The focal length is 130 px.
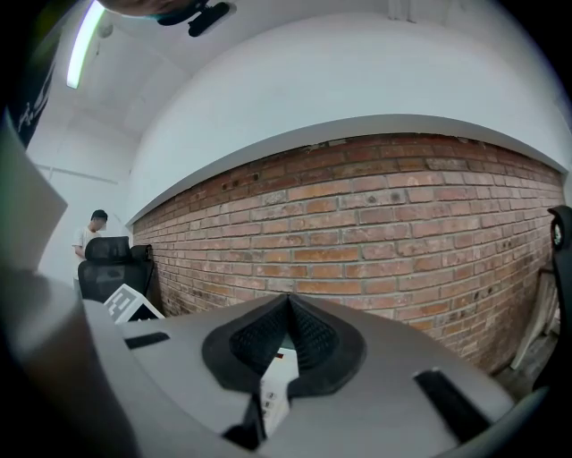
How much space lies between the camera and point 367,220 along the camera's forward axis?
0.416 meters

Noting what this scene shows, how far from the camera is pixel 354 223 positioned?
0.431 metres

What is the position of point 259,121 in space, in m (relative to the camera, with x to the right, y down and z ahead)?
(-0.104, -0.391, 0.411)

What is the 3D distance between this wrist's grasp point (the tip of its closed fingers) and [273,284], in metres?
0.452

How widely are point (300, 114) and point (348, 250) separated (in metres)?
0.478

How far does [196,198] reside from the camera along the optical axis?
0.740m

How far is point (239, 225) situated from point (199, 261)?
14.66 inches

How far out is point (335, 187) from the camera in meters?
0.460

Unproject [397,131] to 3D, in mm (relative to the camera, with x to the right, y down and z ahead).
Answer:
(381, -341, 333)

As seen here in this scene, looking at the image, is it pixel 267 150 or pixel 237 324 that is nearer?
pixel 237 324

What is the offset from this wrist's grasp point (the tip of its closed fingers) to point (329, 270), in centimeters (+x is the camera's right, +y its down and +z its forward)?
(15.1, 9.3, 34.4)

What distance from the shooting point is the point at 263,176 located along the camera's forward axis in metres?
0.569

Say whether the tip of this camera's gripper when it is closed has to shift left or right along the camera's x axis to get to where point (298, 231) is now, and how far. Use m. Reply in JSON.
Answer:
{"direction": "right", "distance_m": 0.047}

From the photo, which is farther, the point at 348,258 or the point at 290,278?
the point at 290,278

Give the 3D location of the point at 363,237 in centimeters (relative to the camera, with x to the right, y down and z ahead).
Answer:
(25.1, 2.9, 41.7)

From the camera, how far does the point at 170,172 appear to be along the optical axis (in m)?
0.639

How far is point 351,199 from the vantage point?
439mm

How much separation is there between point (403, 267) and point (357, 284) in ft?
0.547

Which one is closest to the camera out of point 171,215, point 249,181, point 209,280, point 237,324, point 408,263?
point 237,324

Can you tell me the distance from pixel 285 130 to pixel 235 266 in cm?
58.6

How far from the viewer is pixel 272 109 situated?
395 millimetres

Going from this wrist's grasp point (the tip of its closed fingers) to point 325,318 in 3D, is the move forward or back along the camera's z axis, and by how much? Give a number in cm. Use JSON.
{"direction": "back", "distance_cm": 3.6}

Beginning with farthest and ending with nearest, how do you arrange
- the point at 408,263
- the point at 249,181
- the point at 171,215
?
the point at 171,215 → the point at 249,181 → the point at 408,263

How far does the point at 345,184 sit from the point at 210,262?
73.9 cm

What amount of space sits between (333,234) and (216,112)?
803 millimetres

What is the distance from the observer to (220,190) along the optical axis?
2.169 ft

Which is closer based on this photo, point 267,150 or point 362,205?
point 362,205
